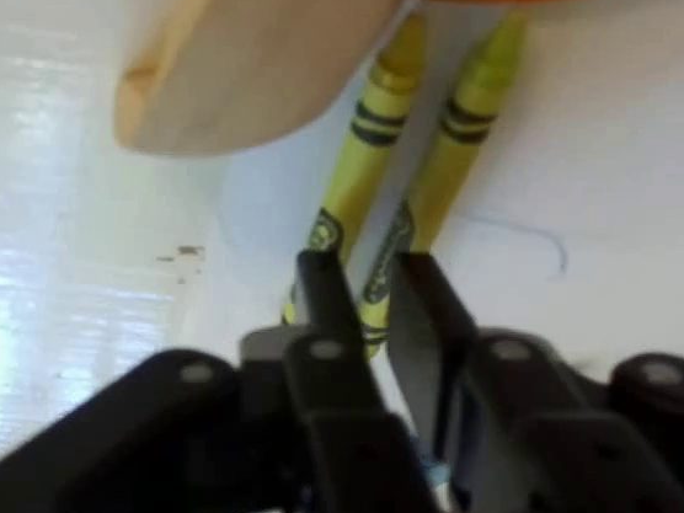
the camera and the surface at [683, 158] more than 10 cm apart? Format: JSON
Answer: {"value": true}
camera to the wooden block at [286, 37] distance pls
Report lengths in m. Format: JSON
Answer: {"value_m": 0.113}
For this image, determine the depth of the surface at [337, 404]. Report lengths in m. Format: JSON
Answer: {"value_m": 0.114}
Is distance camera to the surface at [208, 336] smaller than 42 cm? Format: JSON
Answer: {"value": true}
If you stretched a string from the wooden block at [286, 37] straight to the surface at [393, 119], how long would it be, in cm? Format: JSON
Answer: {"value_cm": 4.2}
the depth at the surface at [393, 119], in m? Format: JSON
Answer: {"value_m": 0.152}
